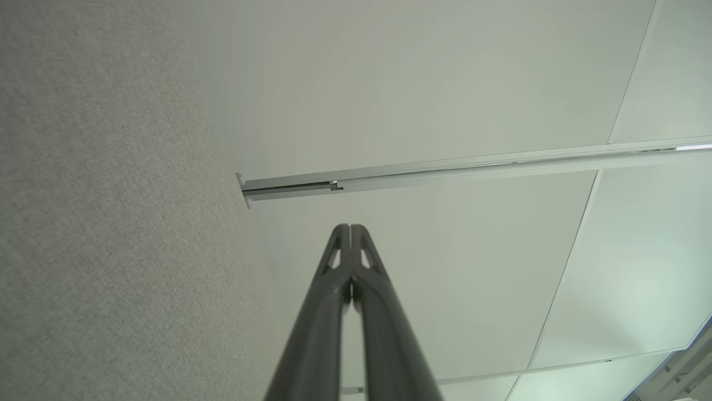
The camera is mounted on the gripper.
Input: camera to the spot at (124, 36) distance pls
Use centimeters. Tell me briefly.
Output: 19.6 centimeters from the camera.
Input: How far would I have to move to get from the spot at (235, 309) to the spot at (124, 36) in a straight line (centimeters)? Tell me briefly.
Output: Around 27.9 centimeters, point to point.
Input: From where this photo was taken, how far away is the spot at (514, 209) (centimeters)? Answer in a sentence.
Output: It's roughly 85.0 centimeters from the lens.
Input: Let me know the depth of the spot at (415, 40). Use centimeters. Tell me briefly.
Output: 59.8 centimeters.
